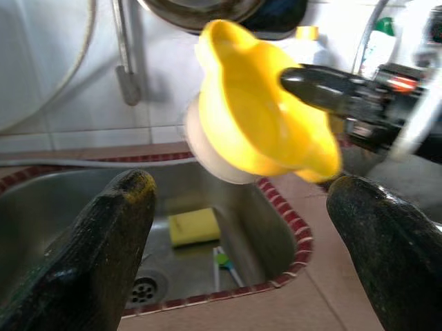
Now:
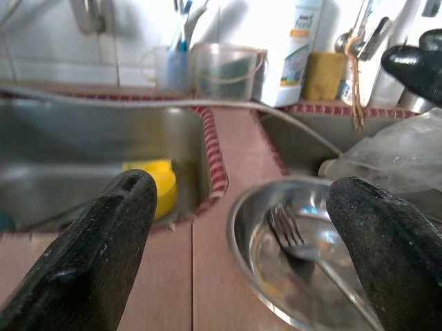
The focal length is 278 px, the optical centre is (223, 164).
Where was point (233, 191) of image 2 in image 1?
[320, 234]
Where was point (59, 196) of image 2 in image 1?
hidden
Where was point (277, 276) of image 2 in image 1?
hidden
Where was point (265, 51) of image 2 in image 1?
hidden
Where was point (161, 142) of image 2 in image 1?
[202, 193]
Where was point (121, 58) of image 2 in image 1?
[154, 120]
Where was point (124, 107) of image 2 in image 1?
[168, 166]
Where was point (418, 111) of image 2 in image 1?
hidden
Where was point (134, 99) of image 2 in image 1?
[175, 157]
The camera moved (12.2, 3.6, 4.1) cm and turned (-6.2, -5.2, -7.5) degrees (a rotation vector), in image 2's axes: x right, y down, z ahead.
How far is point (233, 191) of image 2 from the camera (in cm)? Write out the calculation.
In image 1: (320, 234)
Lens distortion: small
Without the rotation = (320, 234) rotated by (6.2, 5.2, 7.5) degrees = (338, 218)
Shift in x = 338 − 233 = 105 px
Pixels from centre = 338 − 223 = 115 px
Depth = (focal length × move right − pixels from centre × move ahead) ÷ shift = (278 × 12.2 − 115 × 4.1) ÷ 105 = (3391.6 − 471.5) ÷ 105 = 2920.1 ÷ 105 = 27.8 cm
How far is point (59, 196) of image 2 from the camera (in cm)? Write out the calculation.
In image 1: hidden, so can't triangulate
Estimated depth ≈ 49.3 cm
